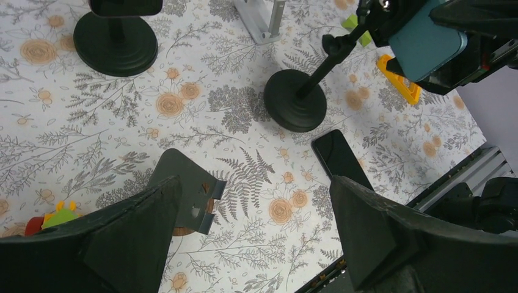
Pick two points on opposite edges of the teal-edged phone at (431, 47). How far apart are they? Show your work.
True size ≈ 5.7 cm
Edges: (412, 18), (443, 64)
Apparent size = sqrt((443 - 412)^2 + (64 - 18)^2) = 55 px
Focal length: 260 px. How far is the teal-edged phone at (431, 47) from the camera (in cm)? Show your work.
Distance = focal length * true size / apparent size = 260 * 5.7 / 55 = 26.9 cm
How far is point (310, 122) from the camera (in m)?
0.42
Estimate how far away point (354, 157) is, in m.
0.49
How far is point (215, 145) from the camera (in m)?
0.41
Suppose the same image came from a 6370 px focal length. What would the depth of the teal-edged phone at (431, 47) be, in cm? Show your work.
Distance = focal length * true size / apparent size = 6370 * 5.7 / 55 = 660.2 cm
